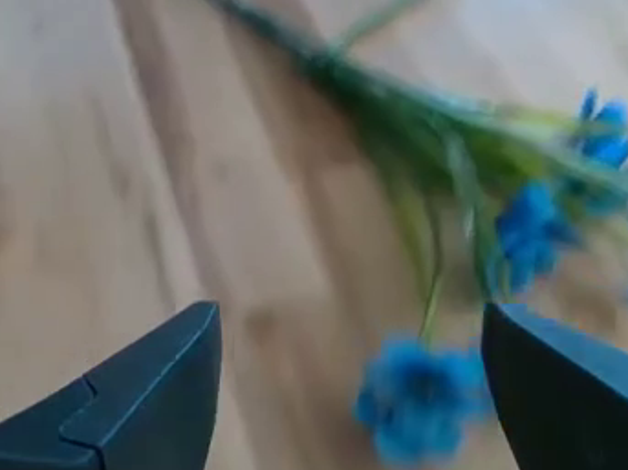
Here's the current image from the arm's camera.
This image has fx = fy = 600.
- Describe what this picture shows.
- A blurry close-up shows blue flowers with green stems lying on a light brown wooden surface, with two dark gripper fingers at the bottom corners.
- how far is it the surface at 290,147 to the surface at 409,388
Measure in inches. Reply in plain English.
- Somewhere around 4.2 inches.
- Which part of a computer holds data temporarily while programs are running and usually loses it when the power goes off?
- That is the RAM, or random-access memory.
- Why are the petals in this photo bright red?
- The petals are actually blue, not red.
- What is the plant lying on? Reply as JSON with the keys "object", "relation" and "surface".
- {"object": "plant", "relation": "on", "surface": "wooden surface"}
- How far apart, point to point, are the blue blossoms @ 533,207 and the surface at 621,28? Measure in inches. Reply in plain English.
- 8.2 inches
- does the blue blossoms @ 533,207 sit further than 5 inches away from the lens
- Yes
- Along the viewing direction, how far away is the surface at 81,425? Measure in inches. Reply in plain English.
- It's 2.4 inches away.
